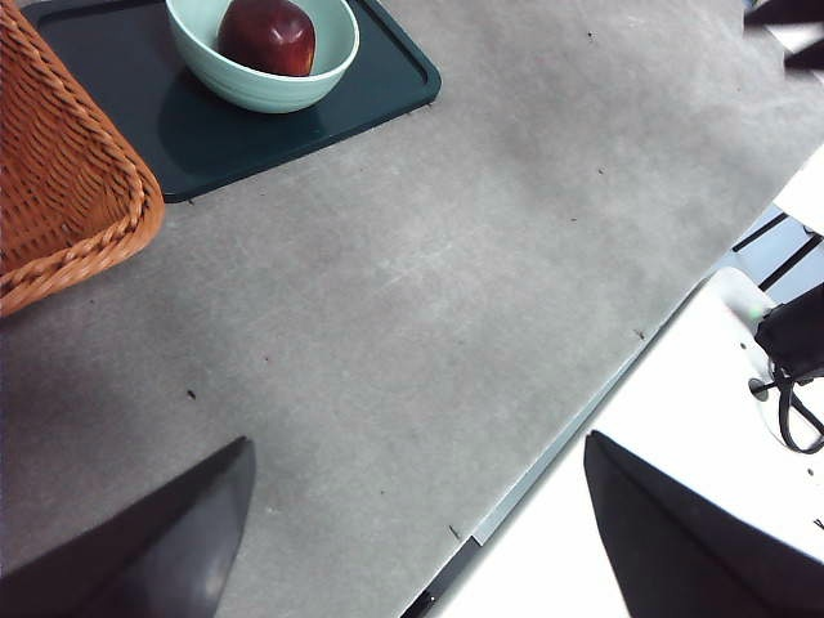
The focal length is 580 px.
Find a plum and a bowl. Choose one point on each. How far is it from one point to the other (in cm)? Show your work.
Plum: at (268, 35), depth: about 36.3 cm
Bowl: at (265, 81), depth: about 34.4 cm
Difference in the image plane: about 3.6 cm
Depth difference = 36.3 - 34.4 = 1.9 cm
Distance = sqrt(difference in the image plane^2 + depth difference^2) = sqrt(3.6^2 + 1.9^2) = 4.1 cm
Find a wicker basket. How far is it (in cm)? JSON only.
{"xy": [57, 193], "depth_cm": 30.6}
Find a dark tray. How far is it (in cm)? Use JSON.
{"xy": [193, 129], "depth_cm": 37.5}
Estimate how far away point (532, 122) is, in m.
0.517
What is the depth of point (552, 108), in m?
0.538
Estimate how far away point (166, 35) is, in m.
0.404
